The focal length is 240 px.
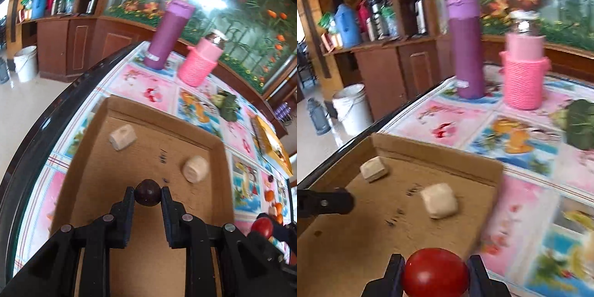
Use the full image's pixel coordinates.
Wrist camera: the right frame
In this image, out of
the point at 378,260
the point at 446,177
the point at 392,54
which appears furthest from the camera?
the point at 392,54

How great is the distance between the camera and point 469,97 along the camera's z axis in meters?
0.490

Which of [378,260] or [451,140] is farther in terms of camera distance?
[451,140]

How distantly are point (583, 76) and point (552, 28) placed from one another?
0.308m

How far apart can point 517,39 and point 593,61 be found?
902mm

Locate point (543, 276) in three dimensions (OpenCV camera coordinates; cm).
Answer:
(9.4, 11.3, 18.2)

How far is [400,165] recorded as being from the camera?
328 mm

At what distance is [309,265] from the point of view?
20.5cm

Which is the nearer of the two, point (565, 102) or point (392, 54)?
point (565, 102)

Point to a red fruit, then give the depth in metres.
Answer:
(435, 277), 0.095 metres

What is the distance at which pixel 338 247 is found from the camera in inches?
8.79

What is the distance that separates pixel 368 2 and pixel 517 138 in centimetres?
181.0

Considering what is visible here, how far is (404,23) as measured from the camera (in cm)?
143.7

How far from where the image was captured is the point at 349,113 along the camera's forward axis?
72.16 inches

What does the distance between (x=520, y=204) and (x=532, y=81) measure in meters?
0.247

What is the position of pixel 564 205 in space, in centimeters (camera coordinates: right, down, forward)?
(14.1, 6.1, 24.6)

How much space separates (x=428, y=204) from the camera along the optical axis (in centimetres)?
23.1

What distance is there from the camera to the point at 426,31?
147.3cm
